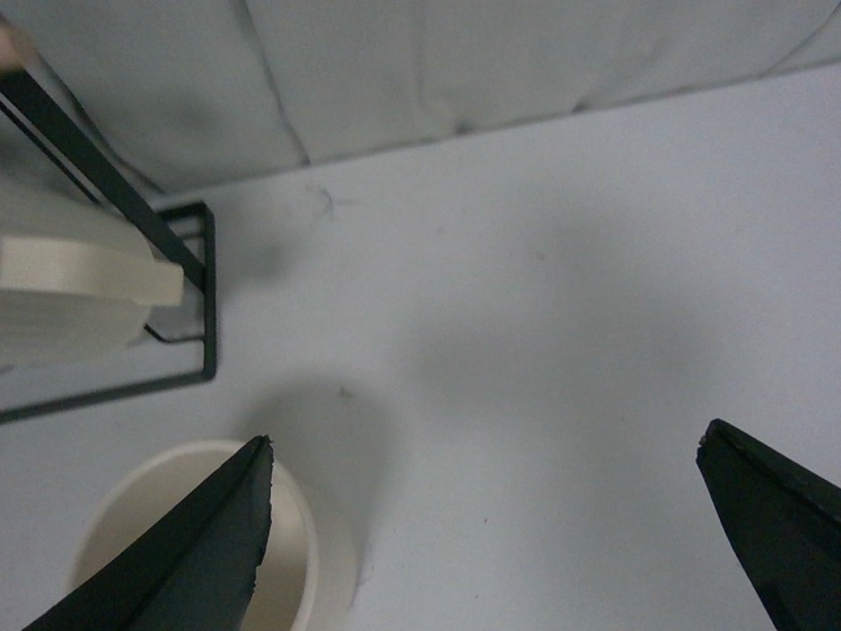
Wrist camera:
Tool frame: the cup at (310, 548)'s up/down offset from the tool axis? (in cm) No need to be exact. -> 9 down
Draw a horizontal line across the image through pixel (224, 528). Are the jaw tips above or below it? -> above
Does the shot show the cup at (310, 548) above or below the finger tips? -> below
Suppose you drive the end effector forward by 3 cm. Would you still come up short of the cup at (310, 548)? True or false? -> true
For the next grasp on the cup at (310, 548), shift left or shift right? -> left
